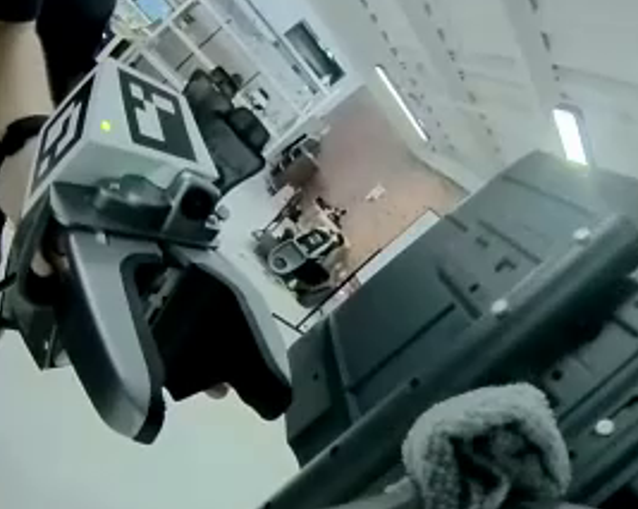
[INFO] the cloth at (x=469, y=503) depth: 8 cm
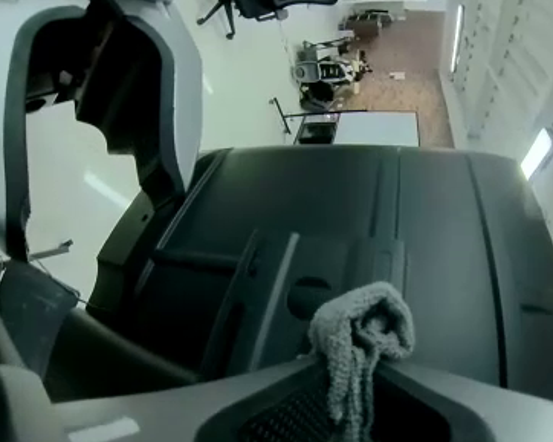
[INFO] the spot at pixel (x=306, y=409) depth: 7 cm
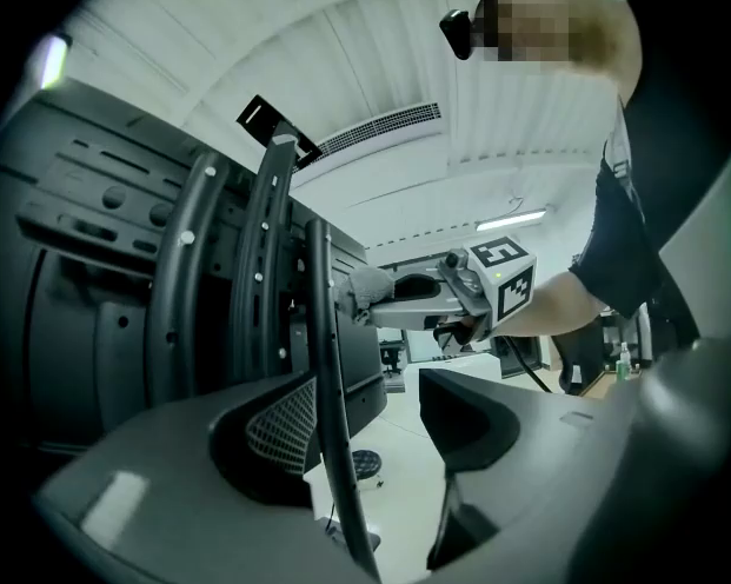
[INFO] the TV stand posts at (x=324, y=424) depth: 25 cm
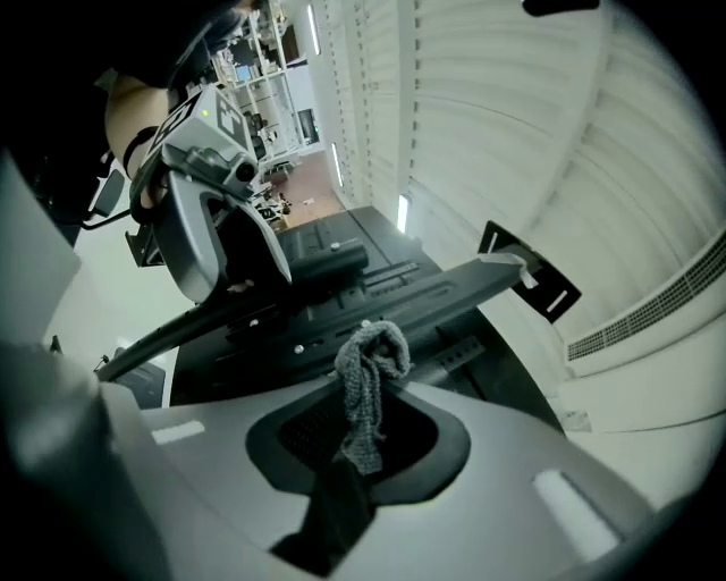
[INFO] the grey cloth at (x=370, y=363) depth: 9 cm
